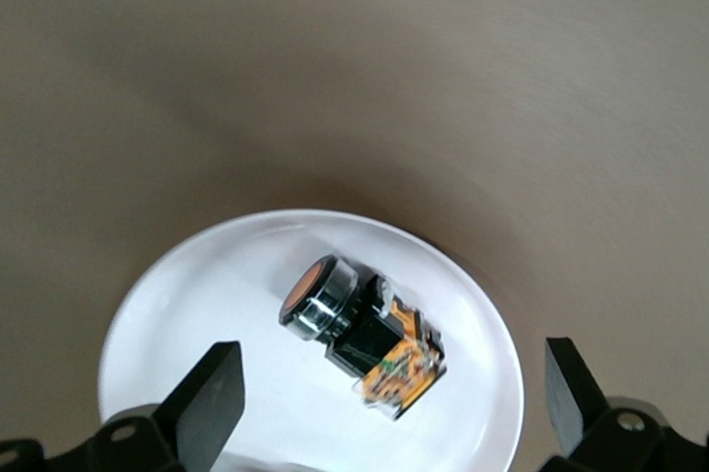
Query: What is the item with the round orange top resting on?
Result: It is resting on the white plate.
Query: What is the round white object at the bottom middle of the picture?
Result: It is a white plate.
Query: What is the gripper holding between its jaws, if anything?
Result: The gripper is not holding anything; its jaws are open.
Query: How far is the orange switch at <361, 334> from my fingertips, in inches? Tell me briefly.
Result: Estimated at 1.7 inches.
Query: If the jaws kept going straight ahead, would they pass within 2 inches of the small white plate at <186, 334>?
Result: No
